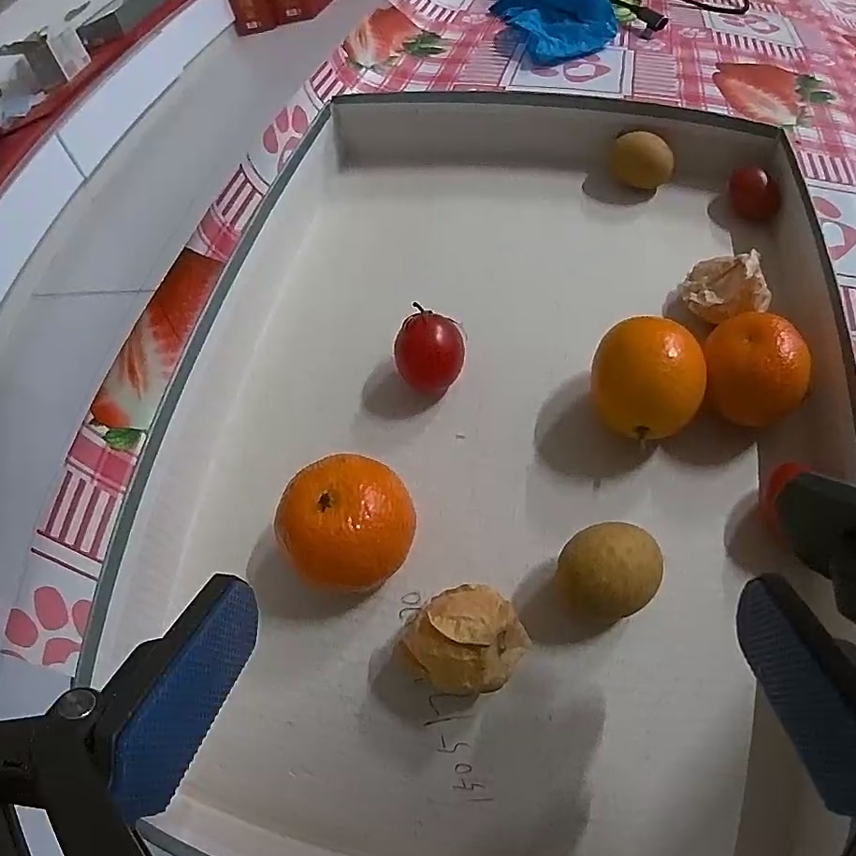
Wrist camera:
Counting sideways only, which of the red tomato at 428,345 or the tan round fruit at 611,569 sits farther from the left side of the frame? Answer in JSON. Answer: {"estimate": "the tan round fruit"}
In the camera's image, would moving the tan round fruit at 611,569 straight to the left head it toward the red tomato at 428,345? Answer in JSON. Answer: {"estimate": "yes"}
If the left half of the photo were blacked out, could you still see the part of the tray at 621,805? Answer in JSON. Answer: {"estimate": "yes"}
